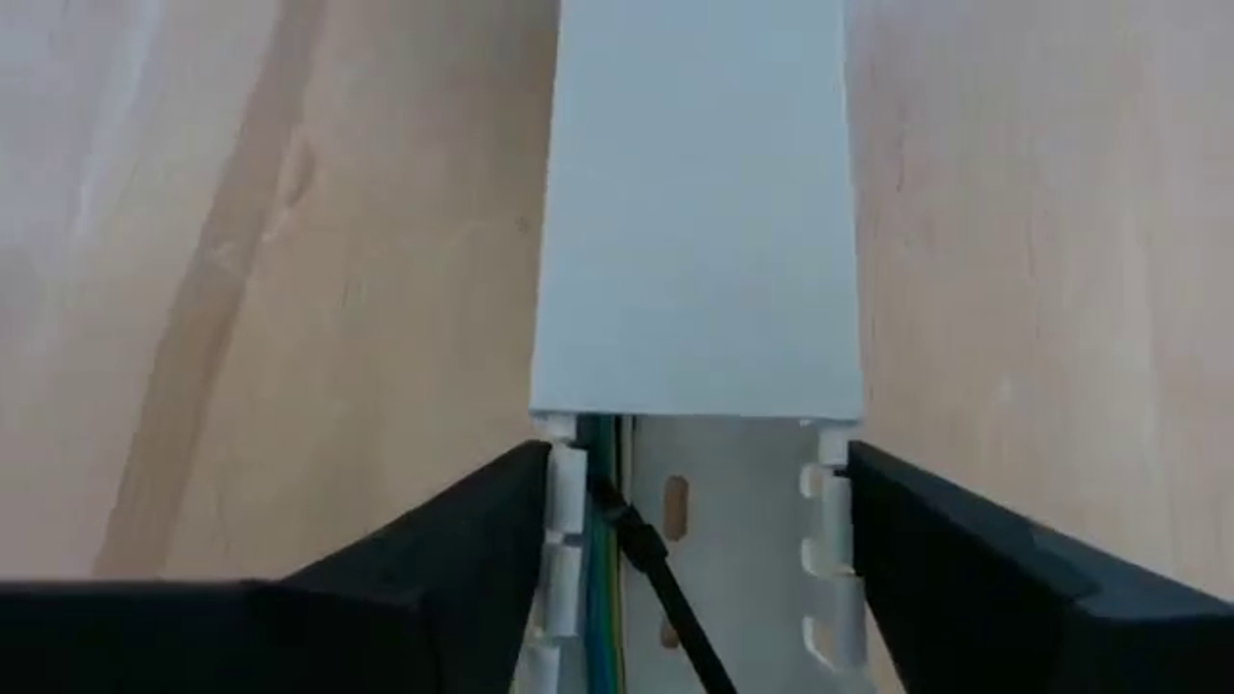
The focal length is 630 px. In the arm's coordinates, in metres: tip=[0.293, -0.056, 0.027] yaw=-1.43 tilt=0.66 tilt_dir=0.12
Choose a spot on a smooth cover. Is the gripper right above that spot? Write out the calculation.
Smooth cover: pixel (697, 213)
Going straight down, the gripper lands at: (667, 480)
Offset right in the image ~ 0.002 m
Offset up in the image ~ 0.035 m
Image right, in the arm's axes = (cos(yaw), sin(yaw)) = (cos(-1.43), sin(-1.43)) = (0.140, -0.990)
Image up, in the arm's axes = (-sin(yaw), cos(yaw)) = (0.990, 0.140)
Move = offset right * image right + offset up * image up = 0.002 * (0.140, -0.990) + 0.035 * (0.990, 0.140) = (0.035, 0.003) m
New position = tip + move = (0.293, -0.056) + (0.035, 0.003) = (0.328, -0.053) m
Length of the move = sqrt(0.035**2 + 0.003**2) = 0.035 m
Lined up (within 0.02 m)? 0.035 >= 0.02, so no
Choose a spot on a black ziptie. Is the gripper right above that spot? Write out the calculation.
Black ziptie: pixel (681, 610)
Going straight down, the gripper lands at: (667, 480)
Offset right in the image ~ 0.001 m
Offset up in the image ~ -0.026 m
Image right, in the arm's axes = (cos(yaw), sin(yaw)) = (cos(-1.43), sin(-1.43)) = (0.140, -0.990)
Image up, in the arm's axes = (-sin(yaw), cos(yaw)) = (0.990, 0.140)
Move = offset right * image right + offset up * image up = 0.001 * (0.140, -0.990) + (-0.026) * (0.990, 0.140) = (-0.026, -0.005) m
New position = tip + move = (0.293, -0.056) + (-0.026, -0.005) = (0.267, -0.061) m
Length of the move = sqrt((-0.026)**2 + (-0.005)**2) = 0.026 m
Lined up (within 0.02 m)? 0.026 >= 0.02, so no
